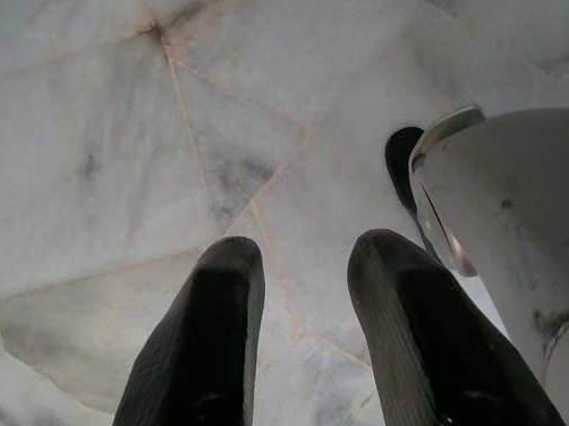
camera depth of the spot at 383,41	24.9 inches
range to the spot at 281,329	26.6 inches
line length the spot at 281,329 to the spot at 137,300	8.8 inches
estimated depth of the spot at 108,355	27.9 inches
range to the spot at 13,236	27.9 inches
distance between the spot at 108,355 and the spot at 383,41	24.3 inches
